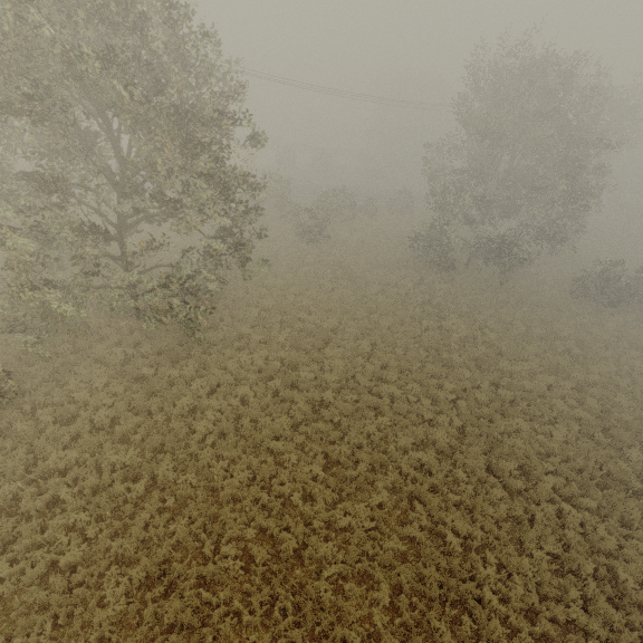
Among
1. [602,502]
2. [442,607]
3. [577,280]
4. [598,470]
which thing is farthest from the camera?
[577,280]

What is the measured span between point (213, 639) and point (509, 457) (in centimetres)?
1148

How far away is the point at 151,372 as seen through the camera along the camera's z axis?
46.9ft

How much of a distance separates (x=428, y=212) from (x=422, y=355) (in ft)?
102

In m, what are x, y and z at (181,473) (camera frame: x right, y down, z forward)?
(-4.45, 4.85, 11.10)

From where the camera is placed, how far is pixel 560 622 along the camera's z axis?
923cm

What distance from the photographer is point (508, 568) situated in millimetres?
9908

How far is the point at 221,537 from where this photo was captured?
9.90 meters

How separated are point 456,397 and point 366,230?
22.7 meters

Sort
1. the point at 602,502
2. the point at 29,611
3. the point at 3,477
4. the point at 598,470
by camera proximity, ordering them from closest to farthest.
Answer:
the point at 29,611, the point at 3,477, the point at 602,502, the point at 598,470

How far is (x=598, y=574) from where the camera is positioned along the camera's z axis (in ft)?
34.6

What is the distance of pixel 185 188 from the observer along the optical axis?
1275cm

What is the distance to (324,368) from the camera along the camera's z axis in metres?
16.8

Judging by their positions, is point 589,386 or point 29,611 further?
point 589,386

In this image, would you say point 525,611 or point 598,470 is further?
point 598,470

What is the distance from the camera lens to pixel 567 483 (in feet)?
43.7

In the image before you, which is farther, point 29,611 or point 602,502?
point 602,502

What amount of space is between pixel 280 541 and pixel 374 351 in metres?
10.5

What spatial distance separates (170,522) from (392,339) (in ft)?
43.1

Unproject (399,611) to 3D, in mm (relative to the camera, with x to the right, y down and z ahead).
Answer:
(2001, 7496, 8977)

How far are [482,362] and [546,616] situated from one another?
37.4ft

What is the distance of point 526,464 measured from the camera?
13.6 m
